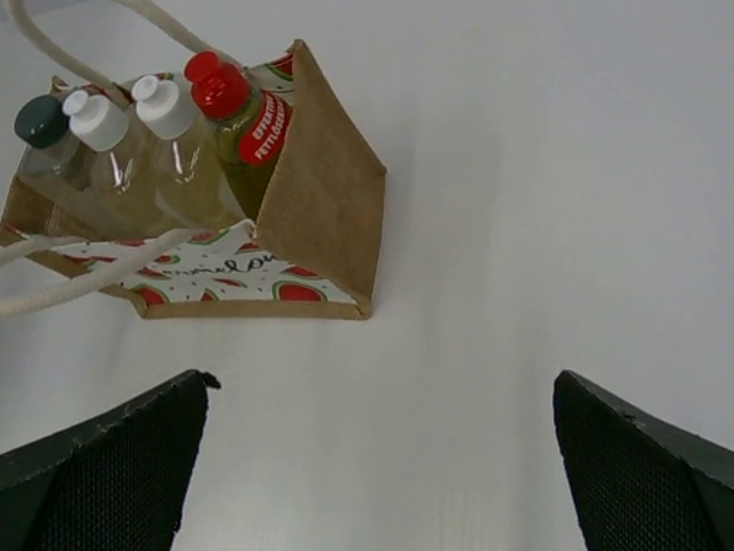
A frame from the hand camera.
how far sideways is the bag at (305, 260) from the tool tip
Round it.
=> 0.05 m left
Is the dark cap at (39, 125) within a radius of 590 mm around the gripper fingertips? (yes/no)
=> yes
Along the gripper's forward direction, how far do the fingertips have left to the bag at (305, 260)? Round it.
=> approx. 0.17 m
